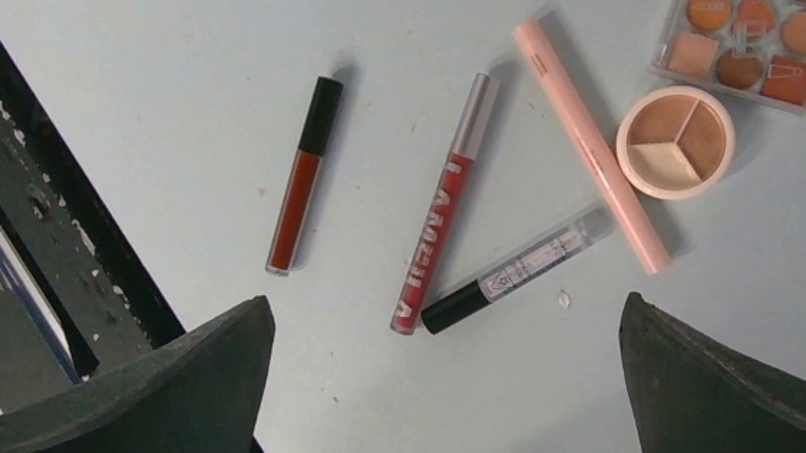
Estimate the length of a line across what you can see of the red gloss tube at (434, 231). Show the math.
True span: about 13.2 cm
Opposite edges: (399, 333), (489, 78)
Span in the image = sqrt((489 - 399)^2 + (333 - 78)^2) = 270 px
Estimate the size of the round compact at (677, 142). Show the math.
True span: about 4.8 cm
Opposite edges: (617, 142), (733, 142)
Span in the image = 733 - 617 = 116 px
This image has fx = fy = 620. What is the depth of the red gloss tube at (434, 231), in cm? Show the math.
Depth = focal length * true span / span in the image = 620 * 13.2 / 270 = 30.3 cm
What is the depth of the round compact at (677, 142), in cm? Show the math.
Depth = focal length * true span / span in the image = 620 * 4.8 / 116 = 25.7 cm
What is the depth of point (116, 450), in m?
0.08
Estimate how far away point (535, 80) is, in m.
0.29
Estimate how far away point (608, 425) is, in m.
0.30
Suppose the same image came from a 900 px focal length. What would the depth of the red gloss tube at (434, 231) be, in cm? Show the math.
Depth = focal length * true span / span in the image = 900 * 13.2 / 270 = 44.0 cm
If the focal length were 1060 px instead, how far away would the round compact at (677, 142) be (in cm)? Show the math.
Depth = focal length * true span / span in the image = 1060 * 4.8 / 116 = 43.9 cm
